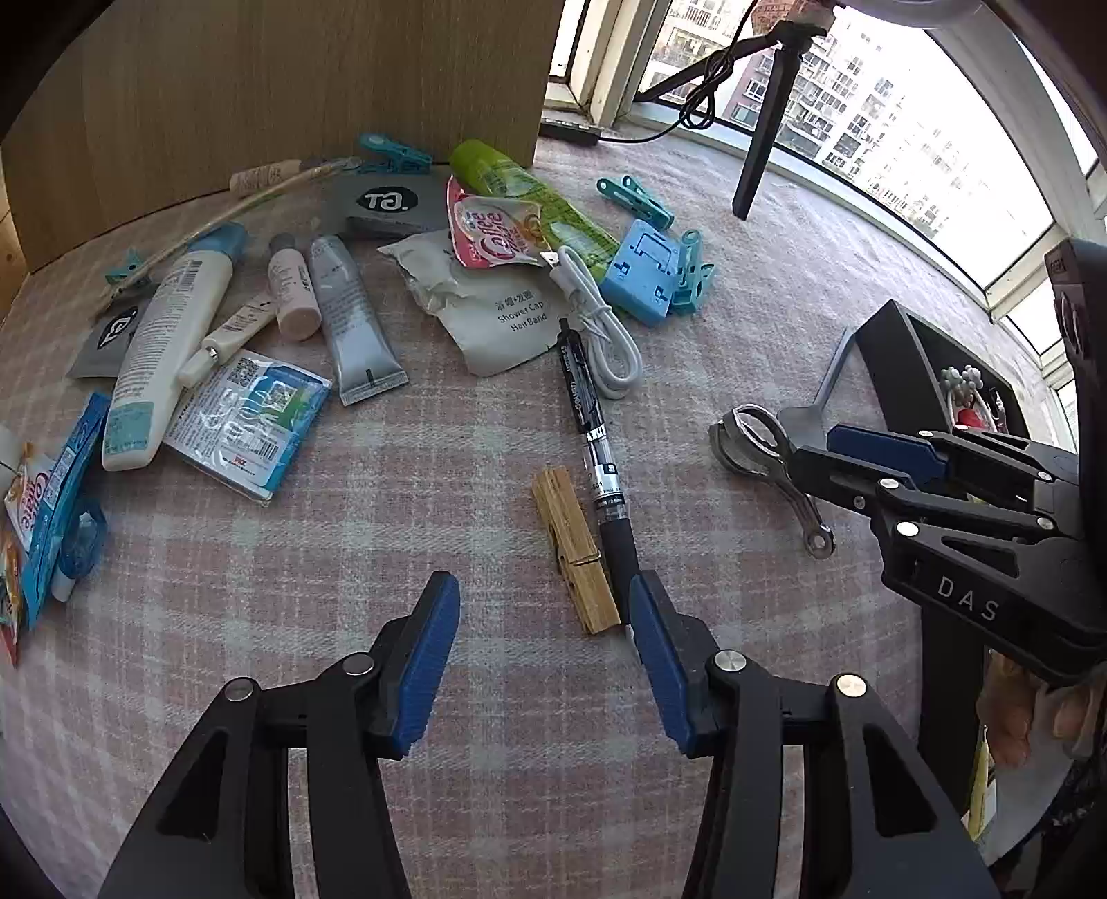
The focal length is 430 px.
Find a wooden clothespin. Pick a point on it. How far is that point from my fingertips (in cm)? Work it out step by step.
Where the fingertips would meet: pixel (546, 579), depth ≈ 13.1 cm
Wooden clothespin: pixel (578, 557), depth ≈ 15.1 cm
Ahead = object depth - fingertip depth = 15.1 - 13.1 = 2.0 cm
Right of the fingertips ≈ 1.1 cm
Down from the fingertips ≈ -0.3 cm
Total distance = √(ahead² + right² + down²) = √(2.0² + 1.1² + (-0.3)²) = 2.3 cm
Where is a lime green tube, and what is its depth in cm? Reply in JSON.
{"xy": [490, 173], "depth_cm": 21.7}
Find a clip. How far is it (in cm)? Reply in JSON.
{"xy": [394, 157], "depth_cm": 22.0}
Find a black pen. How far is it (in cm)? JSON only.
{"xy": [616, 538], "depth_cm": 15.5}
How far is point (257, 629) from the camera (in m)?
0.118
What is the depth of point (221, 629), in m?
0.113
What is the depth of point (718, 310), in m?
0.229
